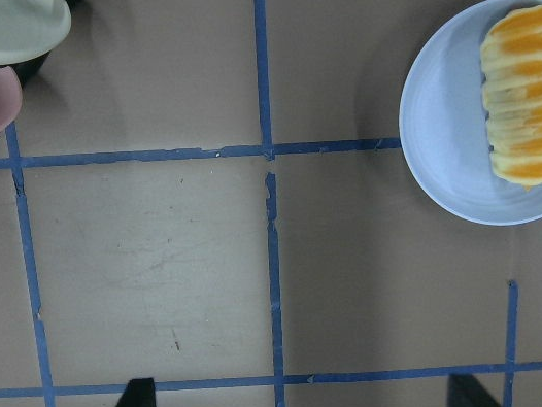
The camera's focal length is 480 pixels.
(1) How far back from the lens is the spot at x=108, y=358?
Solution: 487 millimetres.
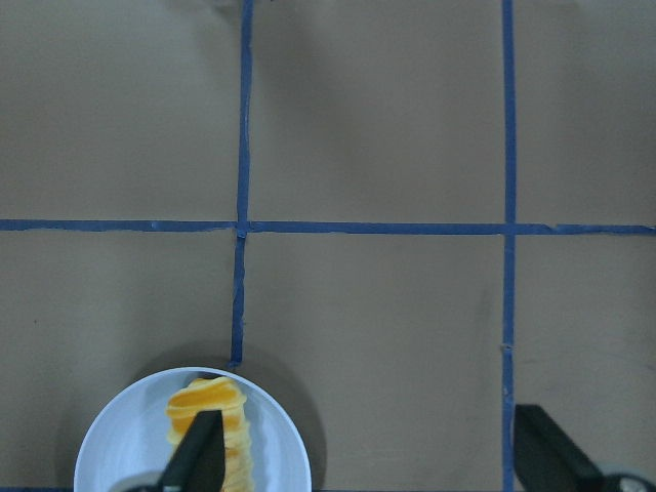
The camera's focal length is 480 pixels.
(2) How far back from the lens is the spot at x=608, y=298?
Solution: 430 millimetres.
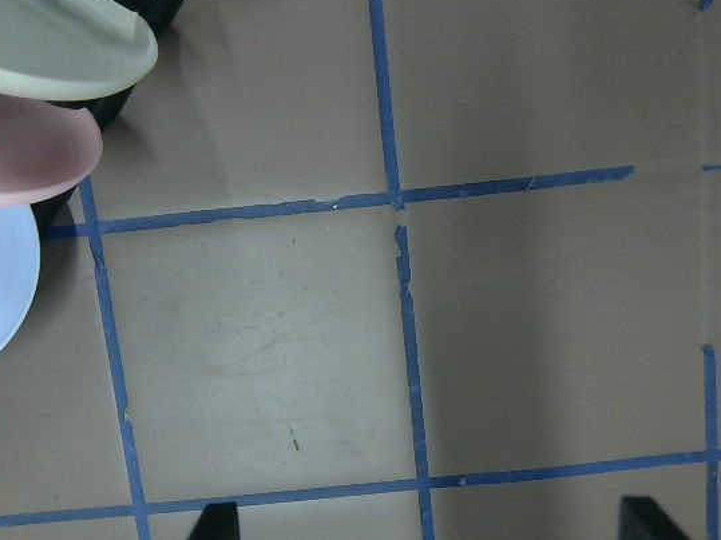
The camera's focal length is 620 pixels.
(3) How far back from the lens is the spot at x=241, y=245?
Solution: 494 millimetres.
